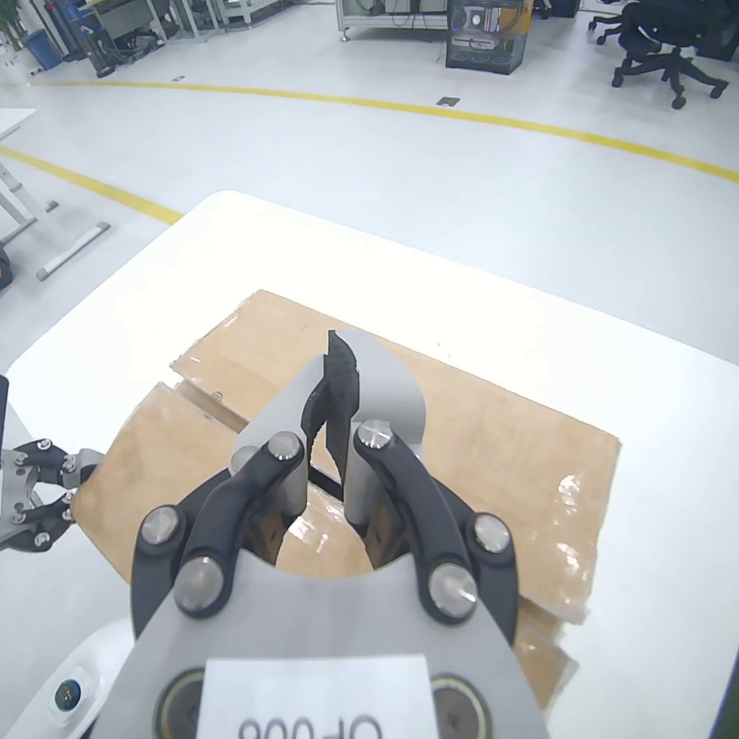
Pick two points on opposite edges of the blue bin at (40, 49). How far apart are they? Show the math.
Actual span ≈ 47.1 cm
Edge pixels: (31, 32), (53, 67)
Span in pixels = √((53 - 31)² + (67 - 32)²) = 41 px
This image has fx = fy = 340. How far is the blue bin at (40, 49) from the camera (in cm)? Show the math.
Depth = focal length · actual span / span in pixels = 340 · 47.1 / 41 = 390.6 cm
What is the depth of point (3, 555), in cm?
99.9
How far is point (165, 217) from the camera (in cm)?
182.7
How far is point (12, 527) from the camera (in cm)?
22.5
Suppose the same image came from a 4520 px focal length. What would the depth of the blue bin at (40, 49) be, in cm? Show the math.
Depth = focal length · actual span / span in pixels = 4520 · 47.1 / 41 = 5192.5 cm
